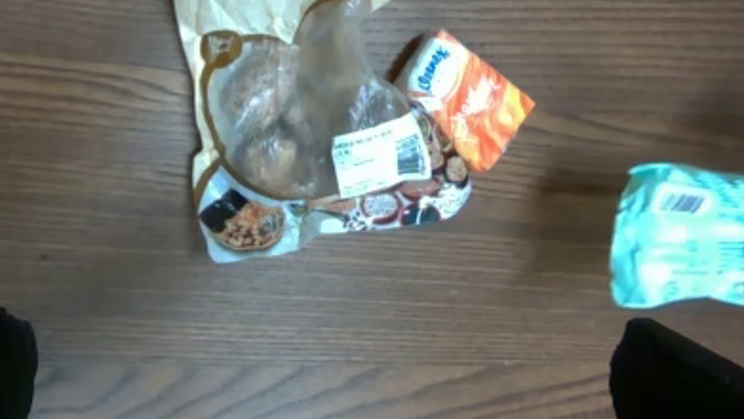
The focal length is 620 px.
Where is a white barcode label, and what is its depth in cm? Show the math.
Pixel: (379, 155)
Opposite edges: (335, 166), (424, 144)
Size in pixels = √((424 − 335)² + (166 − 144)²) = 92 px
True size ≈ 4.6 cm
Depth = focal length × true size / size in pixels = 620 × 4.6 / 92 = 31.0 cm
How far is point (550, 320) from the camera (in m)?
0.393
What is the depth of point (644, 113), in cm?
41.2
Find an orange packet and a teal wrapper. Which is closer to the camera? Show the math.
Orange packet: pixel (476, 105), depth ≈ 35.0 cm
Teal wrapper: pixel (691, 210), depth ≈ 30.8 cm
Depths: 30.8 < 35.0
Closer to the camera: teal wrapper
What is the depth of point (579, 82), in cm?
40.0
